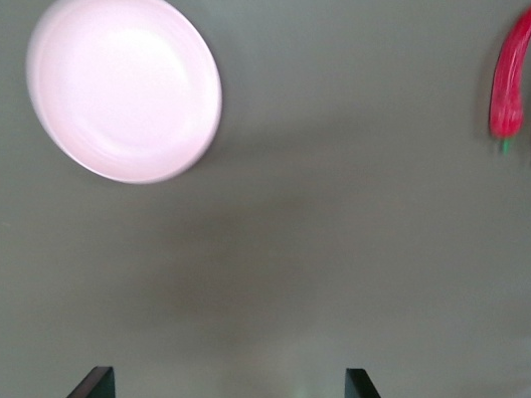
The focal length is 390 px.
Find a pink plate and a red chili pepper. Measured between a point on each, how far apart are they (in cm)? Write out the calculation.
Pink plate: pixel (124, 81), depth ≈ 42.4 cm
Red chili pepper: pixel (506, 110), depth ≈ 45.2 cm
Offset across the image ≈ 43.8 cm
Depth offset = 45.2 - 42.4 = 2.8 cm
Distance = sqrt(offset across the image^2 + depth offset^2) = sqrt(43.8^2 + 2.8^2) = 43.9 cm
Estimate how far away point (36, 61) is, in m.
0.396
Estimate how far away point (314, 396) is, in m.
0.635
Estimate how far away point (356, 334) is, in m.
0.589
